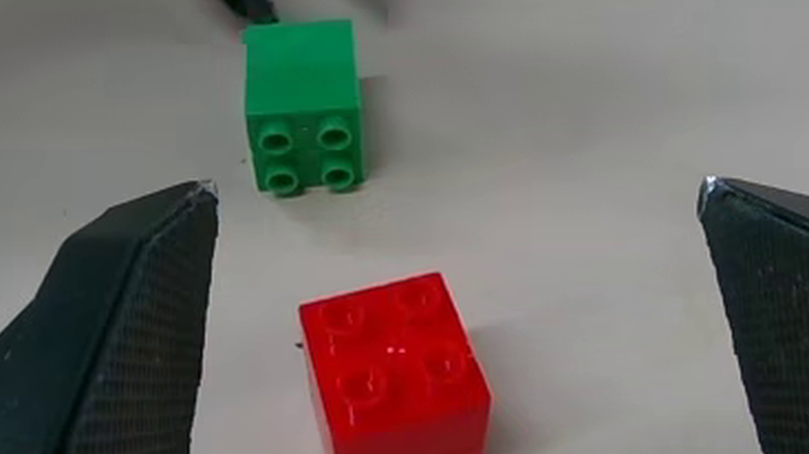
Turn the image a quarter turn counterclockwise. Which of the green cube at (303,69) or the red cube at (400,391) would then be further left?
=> the green cube
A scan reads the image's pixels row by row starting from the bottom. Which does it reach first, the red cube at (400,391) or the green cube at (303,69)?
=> the red cube
